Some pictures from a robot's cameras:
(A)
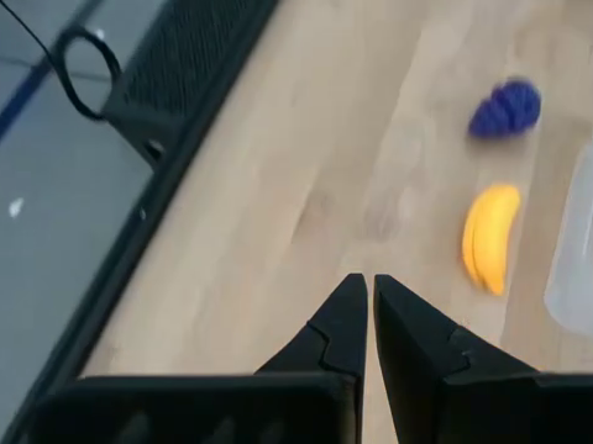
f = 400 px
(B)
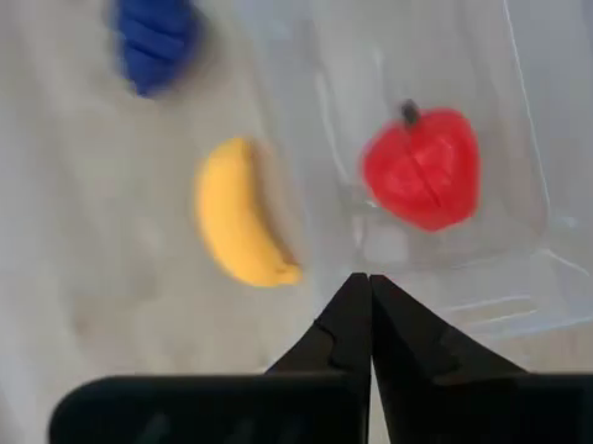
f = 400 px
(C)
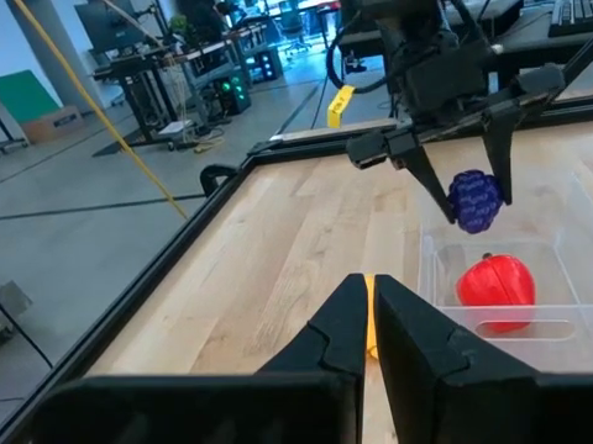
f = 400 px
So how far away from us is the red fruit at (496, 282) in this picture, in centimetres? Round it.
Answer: approximately 28 centimetres
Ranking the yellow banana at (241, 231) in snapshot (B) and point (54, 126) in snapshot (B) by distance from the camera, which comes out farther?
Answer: point (54, 126) in snapshot (B)
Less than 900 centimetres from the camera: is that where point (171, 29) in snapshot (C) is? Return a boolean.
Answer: true
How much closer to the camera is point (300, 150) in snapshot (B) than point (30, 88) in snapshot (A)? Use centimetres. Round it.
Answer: 126 centimetres
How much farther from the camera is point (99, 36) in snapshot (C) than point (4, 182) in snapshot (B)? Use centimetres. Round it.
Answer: 373 centimetres
